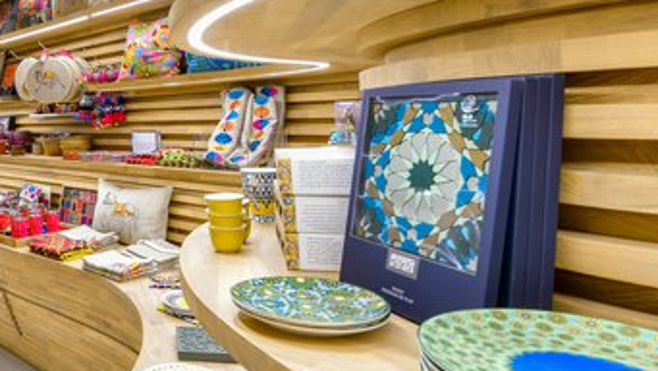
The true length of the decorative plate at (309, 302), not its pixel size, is 19 centimetres.
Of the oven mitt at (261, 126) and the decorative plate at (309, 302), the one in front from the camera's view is the decorative plate.
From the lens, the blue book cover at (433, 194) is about 72 centimetres away.
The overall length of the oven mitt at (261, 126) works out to 34 centimetres.
